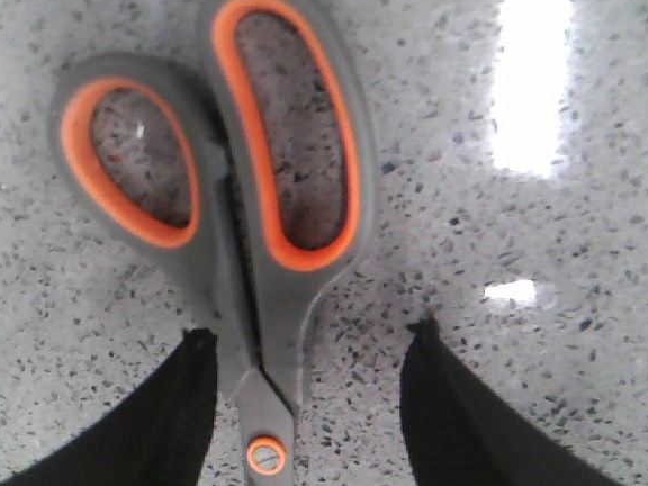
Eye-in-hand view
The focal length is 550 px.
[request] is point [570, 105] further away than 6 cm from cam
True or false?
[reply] true
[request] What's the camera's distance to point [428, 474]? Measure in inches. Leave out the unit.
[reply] 4.0
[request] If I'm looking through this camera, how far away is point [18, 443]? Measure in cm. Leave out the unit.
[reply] 17.5
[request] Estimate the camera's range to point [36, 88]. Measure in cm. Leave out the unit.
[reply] 14.2
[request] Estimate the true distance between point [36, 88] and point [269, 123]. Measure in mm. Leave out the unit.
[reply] 62
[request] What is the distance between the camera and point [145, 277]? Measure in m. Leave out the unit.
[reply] 0.154
